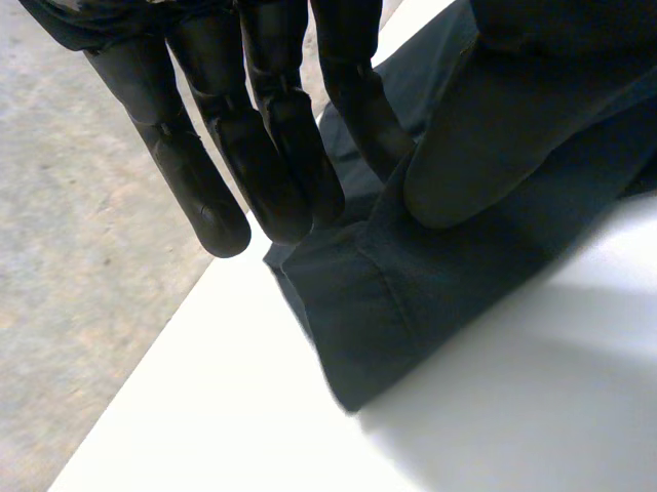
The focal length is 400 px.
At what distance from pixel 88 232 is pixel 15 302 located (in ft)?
0.332

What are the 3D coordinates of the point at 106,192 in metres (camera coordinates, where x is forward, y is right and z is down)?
(0.466, -0.260, -0.067)

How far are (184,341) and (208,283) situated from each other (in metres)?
0.086

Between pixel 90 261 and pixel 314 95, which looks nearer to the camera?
pixel 90 261

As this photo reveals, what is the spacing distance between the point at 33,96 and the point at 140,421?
364mm

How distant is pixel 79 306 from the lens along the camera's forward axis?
0.450 meters

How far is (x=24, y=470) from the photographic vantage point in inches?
16.64

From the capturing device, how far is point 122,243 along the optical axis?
47.4 centimetres

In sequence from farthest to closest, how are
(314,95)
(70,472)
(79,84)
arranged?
1. (314,95)
2. (79,84)
3. (70,472)

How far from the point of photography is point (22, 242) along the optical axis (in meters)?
0.424

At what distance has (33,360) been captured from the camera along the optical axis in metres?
0.428

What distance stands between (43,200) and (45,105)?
105 millimetres

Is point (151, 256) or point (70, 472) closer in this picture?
point (70, 472)

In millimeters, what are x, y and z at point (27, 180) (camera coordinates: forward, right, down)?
(427, -323, -73)

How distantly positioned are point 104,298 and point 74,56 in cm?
27.7

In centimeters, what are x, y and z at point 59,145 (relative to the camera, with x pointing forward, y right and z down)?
(44.2, -30.0, -11.6)

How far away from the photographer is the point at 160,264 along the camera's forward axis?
0.495 metres

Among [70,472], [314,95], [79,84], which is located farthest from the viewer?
[314,95]

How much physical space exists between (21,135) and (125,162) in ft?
0.334

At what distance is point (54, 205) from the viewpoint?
1.442 ft

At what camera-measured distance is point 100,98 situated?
0.463 m

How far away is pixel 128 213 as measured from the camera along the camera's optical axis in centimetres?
47.7
